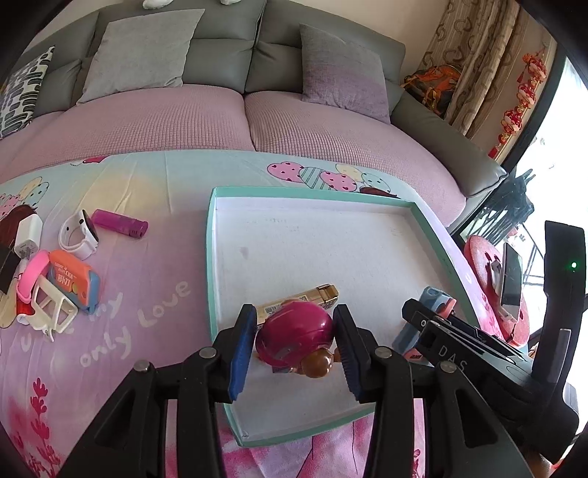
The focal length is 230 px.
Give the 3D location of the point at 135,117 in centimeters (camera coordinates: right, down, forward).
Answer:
(-35.0, -30.3, 34.2)

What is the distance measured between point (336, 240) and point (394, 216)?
13.1cm

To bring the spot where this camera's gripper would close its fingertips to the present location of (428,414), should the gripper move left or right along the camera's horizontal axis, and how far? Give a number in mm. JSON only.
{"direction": "right", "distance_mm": 47}

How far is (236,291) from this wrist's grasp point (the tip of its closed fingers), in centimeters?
7.8

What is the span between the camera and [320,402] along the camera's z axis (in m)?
0.15

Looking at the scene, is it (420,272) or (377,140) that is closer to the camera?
(420,272)

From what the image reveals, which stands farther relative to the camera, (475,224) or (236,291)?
(475,224)

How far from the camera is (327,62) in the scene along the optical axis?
0.59m

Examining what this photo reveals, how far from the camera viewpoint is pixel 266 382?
15.3 centimetres

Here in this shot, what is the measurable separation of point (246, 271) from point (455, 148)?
3.187ft

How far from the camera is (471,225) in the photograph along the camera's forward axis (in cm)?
131.0

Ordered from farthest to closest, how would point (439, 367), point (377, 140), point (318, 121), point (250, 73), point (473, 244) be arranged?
point (250, 73) > point (377, 140) > point (318, 121) > point (473, 244) > point (439, 367)

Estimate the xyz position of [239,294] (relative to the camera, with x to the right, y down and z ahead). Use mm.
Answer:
(-47, 36, 190)

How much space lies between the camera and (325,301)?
18.3 centimetres

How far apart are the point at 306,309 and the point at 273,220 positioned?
0.525 feet

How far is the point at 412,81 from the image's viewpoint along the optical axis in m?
0.92

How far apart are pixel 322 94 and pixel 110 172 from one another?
69.4 cm

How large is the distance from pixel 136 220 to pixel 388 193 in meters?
0.38

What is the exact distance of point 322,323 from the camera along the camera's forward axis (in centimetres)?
10.3

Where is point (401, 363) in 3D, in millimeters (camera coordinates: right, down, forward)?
(39, 39, 67)

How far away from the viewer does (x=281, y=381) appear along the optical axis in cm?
15.6

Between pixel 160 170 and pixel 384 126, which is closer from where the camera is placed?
pixel 160 170

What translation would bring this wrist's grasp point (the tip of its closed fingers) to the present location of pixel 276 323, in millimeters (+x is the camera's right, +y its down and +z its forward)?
(-8, -2, -28)

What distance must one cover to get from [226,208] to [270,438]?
0.22m

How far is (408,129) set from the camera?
2.745 feet

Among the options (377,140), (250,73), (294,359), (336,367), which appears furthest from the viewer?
(250,73)

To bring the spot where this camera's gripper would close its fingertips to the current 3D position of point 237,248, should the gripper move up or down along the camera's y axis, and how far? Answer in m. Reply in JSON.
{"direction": "up", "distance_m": 0.040}
